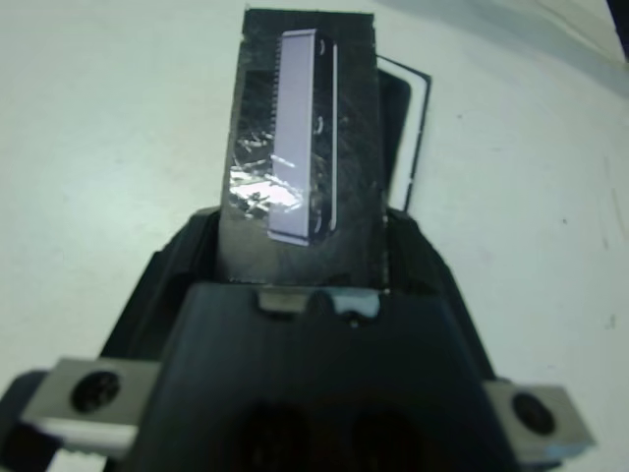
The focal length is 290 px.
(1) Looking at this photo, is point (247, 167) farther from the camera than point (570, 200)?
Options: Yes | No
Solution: No
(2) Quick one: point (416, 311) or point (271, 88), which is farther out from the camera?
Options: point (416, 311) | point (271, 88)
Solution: point (271, 88)
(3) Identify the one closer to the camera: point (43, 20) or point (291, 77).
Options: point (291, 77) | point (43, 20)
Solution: point (291, 77)
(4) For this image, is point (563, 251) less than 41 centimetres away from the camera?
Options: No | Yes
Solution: Yes
